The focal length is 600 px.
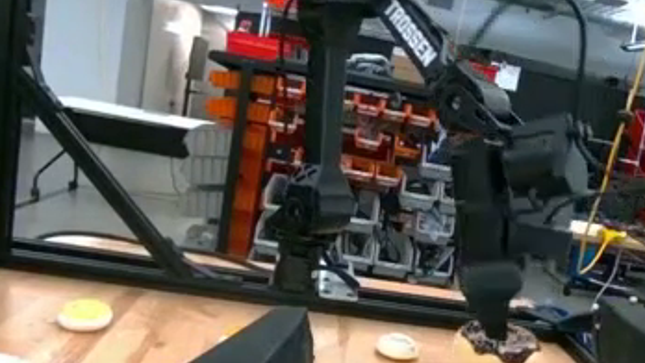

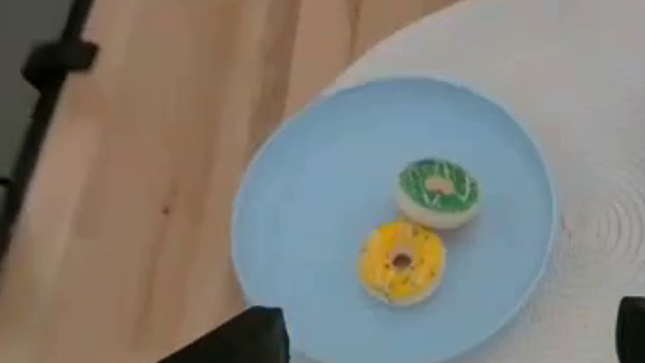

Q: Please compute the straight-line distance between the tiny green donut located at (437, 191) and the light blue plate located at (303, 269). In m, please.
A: 0.09
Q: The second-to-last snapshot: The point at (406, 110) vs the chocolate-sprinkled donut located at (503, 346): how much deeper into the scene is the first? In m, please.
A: 1.79
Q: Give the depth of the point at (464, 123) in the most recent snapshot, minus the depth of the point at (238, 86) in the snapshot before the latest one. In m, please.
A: -2.30
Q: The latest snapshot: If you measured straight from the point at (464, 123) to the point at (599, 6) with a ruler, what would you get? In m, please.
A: 0.13
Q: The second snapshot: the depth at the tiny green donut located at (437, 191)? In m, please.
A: 0.32
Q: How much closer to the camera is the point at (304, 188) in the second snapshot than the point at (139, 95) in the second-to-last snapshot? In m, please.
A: 4.79
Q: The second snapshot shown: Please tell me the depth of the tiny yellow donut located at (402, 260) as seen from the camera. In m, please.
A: 0.32
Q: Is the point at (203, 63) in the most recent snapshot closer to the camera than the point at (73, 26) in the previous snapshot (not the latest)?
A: yes
